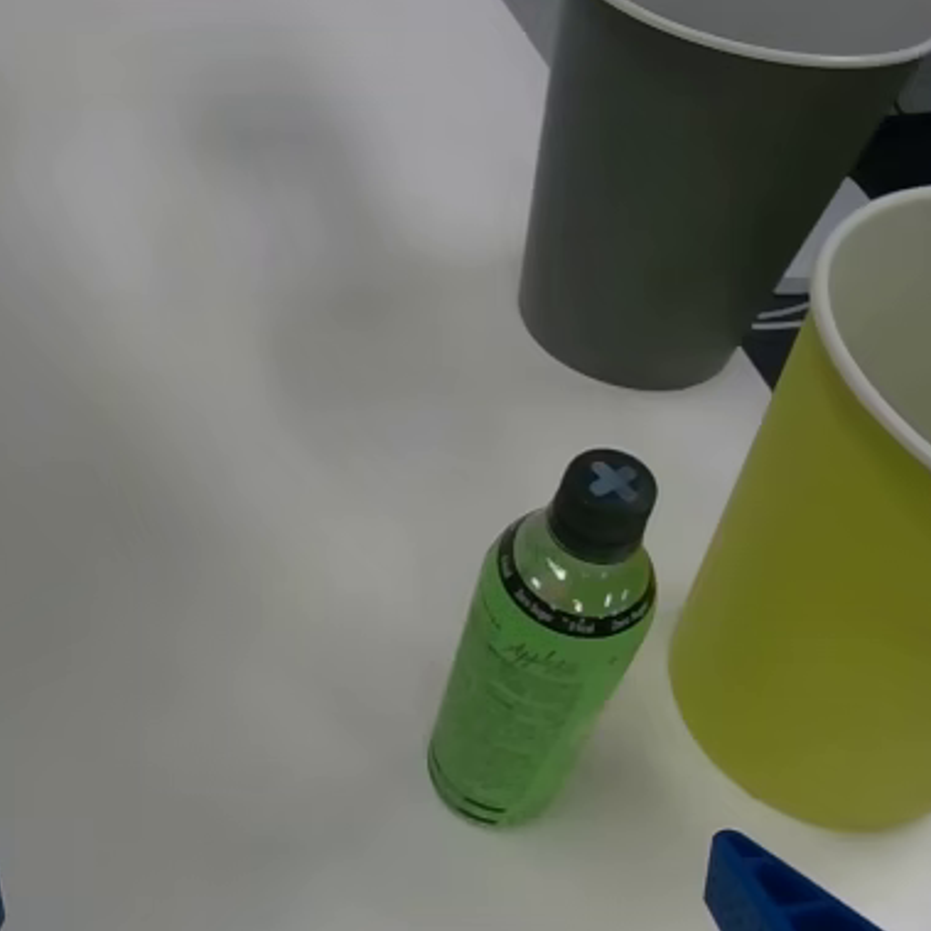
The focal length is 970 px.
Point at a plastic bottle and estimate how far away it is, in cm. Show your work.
Location: (544, 657)
Opposite edges: (470, 611), (630, 665)
Size in pixels = √((630 − 470)² + (665 − 611)²) = 169 px
Physical size ≈ 6.0 cm
Depth = focal length × physical size ÷ size in pixels = 970 × 6.0 ÷ 169 = 34.4 cm
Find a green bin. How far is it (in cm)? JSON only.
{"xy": [838, 632], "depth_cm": 36.6}
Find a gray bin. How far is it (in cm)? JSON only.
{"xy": [691, 192], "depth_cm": 51.5}
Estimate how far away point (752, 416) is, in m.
0.64
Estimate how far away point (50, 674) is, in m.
0.47
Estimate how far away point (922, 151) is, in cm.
236.6
